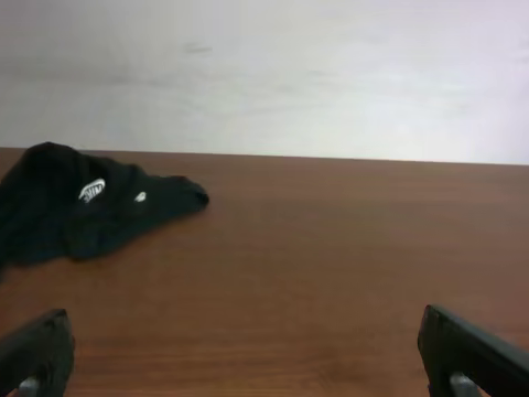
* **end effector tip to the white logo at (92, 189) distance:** 0.382 m
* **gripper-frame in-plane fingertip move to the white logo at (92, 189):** left by 0.187 m, then down by 0.104 m
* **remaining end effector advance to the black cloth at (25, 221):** 0.256 m
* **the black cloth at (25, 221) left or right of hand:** left
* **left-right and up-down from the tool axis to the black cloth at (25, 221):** left by 0.236 m, then down by 0.114 m
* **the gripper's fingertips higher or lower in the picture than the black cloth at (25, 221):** lower
